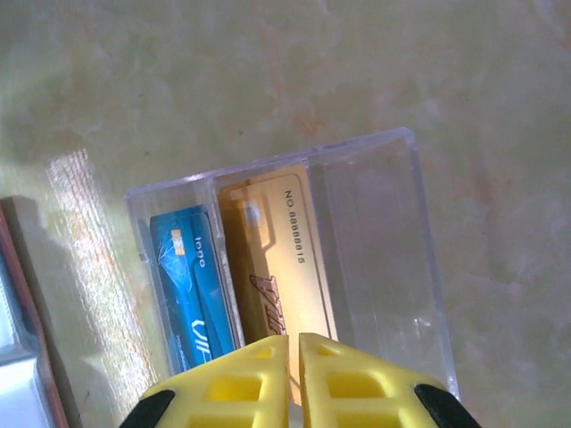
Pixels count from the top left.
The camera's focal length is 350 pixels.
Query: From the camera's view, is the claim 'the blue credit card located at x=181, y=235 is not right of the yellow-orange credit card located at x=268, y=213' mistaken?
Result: No
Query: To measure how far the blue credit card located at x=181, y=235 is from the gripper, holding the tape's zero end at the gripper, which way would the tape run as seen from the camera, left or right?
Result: Left
